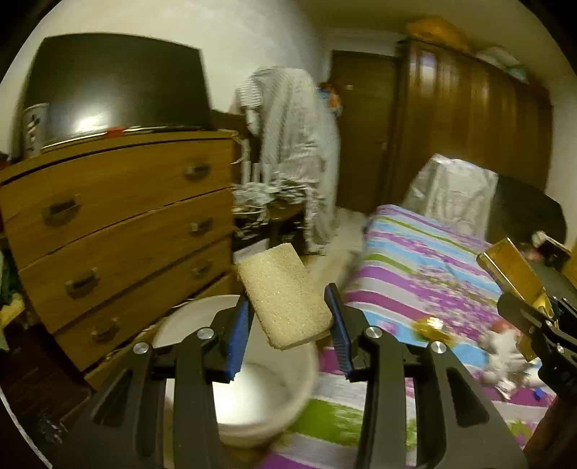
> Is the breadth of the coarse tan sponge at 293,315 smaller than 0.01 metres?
no
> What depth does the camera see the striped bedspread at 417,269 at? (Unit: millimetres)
approximately 616 millimetres
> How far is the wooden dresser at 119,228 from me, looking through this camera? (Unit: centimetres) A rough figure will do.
approximately 44 centimetres
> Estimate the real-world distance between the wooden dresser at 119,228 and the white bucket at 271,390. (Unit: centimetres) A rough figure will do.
approximately 52 centimetres
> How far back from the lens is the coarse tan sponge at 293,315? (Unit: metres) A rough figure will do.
approximately 0.09 metres
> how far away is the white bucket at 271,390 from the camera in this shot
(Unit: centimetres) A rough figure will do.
approximately 37 centimetres
